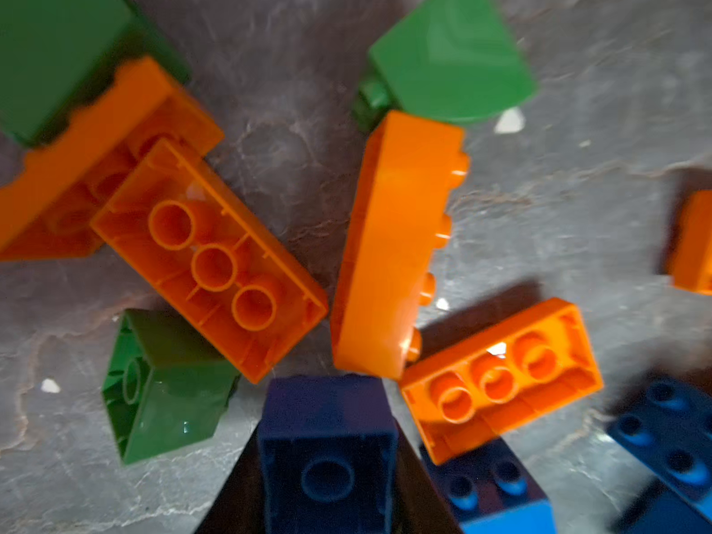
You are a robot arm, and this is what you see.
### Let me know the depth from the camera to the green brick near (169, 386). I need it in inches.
3.5 inches

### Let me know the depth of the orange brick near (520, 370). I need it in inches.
4.3 inches

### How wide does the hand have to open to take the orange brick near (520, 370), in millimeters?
34 millimeters

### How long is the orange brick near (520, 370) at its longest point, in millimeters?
64 millimeters

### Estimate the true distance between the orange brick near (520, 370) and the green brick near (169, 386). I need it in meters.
0.117 meters

